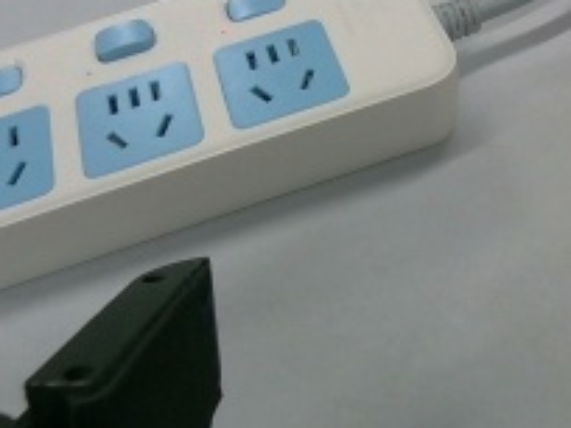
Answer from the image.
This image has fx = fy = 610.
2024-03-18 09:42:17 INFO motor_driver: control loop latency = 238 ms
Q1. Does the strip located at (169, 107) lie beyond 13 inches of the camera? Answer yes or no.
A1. no

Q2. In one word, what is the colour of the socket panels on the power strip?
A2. Blue

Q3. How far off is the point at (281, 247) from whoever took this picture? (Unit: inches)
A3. 7.4

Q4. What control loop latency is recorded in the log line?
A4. The recorded control loop latency is 238 ms.

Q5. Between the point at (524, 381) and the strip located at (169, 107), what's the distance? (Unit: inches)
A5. 4.9

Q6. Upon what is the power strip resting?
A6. The power strip is resting on a plain grey surface.

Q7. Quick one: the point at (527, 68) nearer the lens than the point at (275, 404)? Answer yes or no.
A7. no

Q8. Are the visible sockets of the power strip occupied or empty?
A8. The visible sockets are empty.

